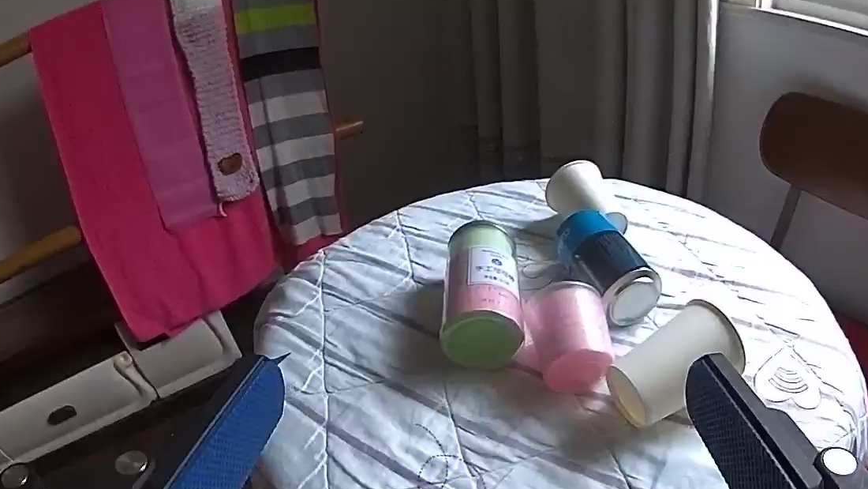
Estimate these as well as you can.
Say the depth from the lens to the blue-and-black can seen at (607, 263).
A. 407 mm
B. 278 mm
A
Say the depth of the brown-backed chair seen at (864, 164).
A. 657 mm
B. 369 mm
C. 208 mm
A
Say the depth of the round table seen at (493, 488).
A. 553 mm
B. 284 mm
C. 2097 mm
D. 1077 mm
B
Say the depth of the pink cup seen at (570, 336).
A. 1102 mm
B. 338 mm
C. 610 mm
B
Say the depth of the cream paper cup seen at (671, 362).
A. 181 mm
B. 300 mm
B
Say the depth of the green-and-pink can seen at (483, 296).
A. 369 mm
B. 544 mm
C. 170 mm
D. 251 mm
A
